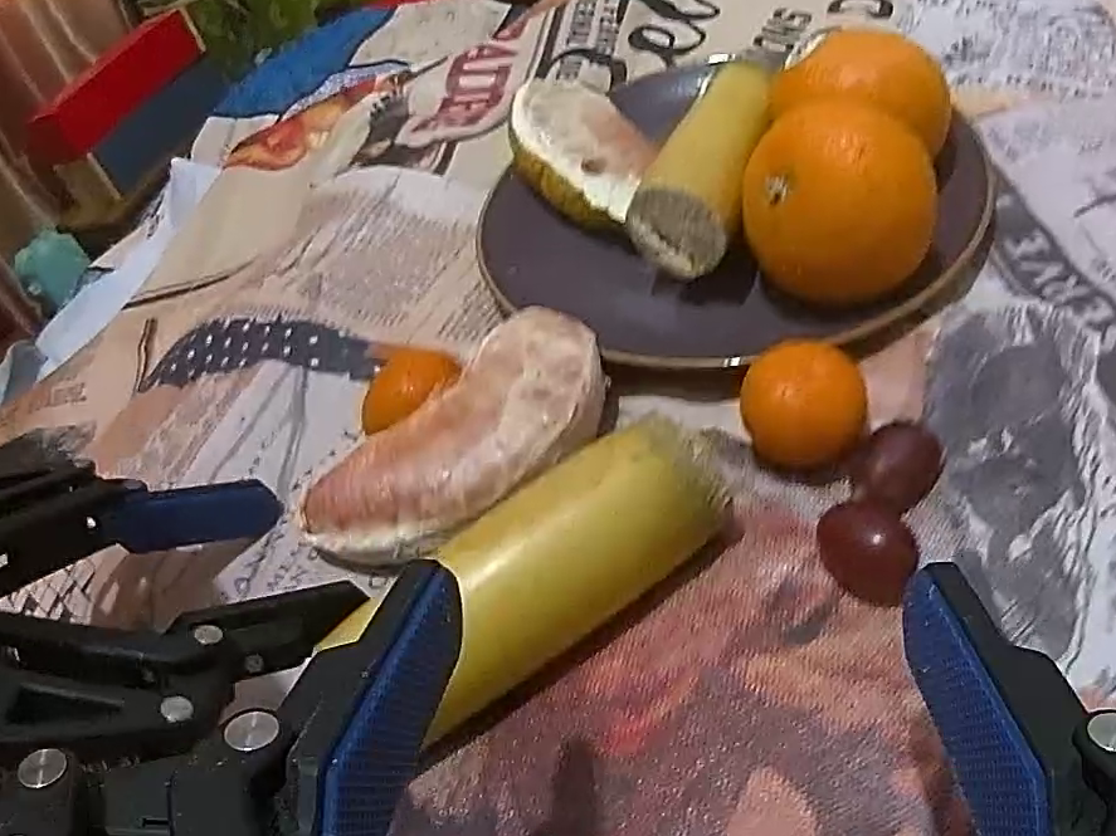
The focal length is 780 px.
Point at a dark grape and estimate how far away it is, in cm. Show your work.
Pixel: (863, 541)
Edges: (844, 590), (886, 506)
Apparent size = sqrt((886 - 844)**2 + (590 - 506)**2) = 94 px
Real size ~ 2.2 cm
Depth = focal length * real size / apparent size = 780 * 2.2 / 94 = 18.3 cm
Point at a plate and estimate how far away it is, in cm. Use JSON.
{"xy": [647, 319], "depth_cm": 25.8}
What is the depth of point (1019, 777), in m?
0.070
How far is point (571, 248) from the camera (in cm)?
29.2
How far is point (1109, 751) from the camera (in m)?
0.068
